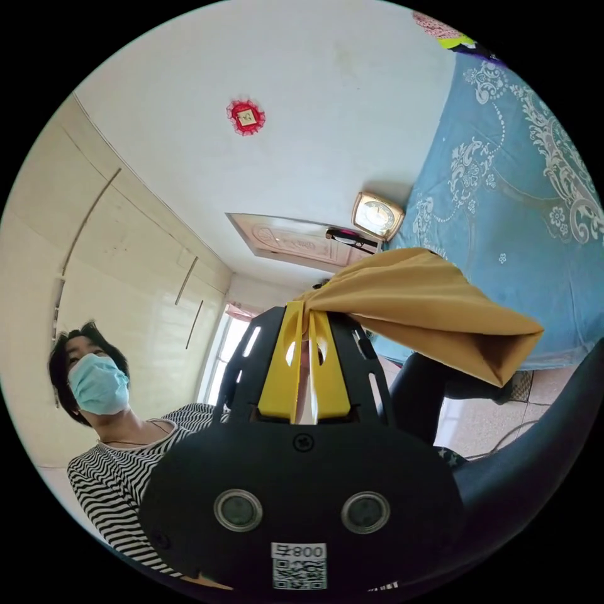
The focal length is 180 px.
Q1. Length of the straight line joining the surface at (425, 367) and the surface at (227, 226) (metres)? Roughly is fine.
A1. 3.0

Q2. Work out whether the surface at (227, 226) or the surface at (361, 206) is the more distant one.
A2. surface at (227, 226)

Q3. From the surface at (152, 295), how far is the surface at (176, 222) (metres)? Roughly is fine.
A3. 1.3

Q4. What's the depth to the surface at (176, 222) (metres)? Roughly is fine.
A4. 2.4

Q5. The surface at (152, 295) is how far from the camera (metres)? Roughly is fine.
A5. 2.3

Q6. Which of these two is further from the camera: the surface at (177, 343), the surface at (425, 367)?
A6. surface at (177, 343)

Q7. What's the camera depth reading for the surface at (233, 293) (metres)? Roughly is fine.
A7. 4.5

Q8. Estimate the real-world distance between the surface at (233, 293) and the surface at (361, 206). Answer in metres. Roughly is fine.
A8. 3.9

